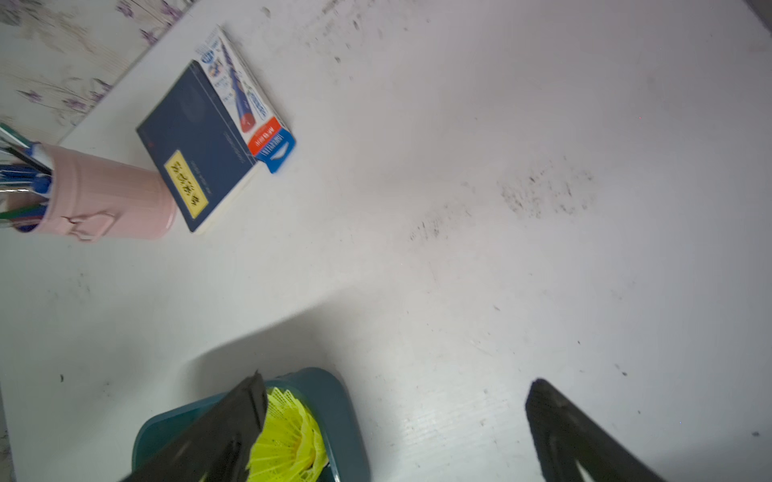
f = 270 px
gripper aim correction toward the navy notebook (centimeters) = left: 27, then up: 5
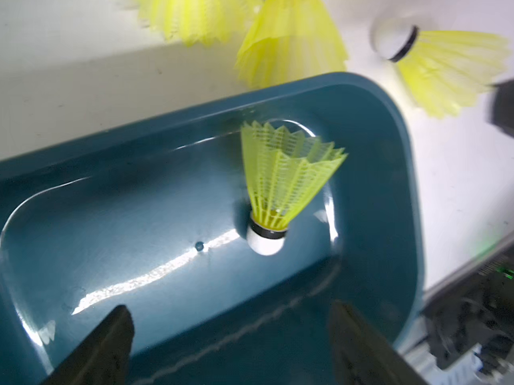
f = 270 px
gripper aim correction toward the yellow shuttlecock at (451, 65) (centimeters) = right: 16, then up: 6
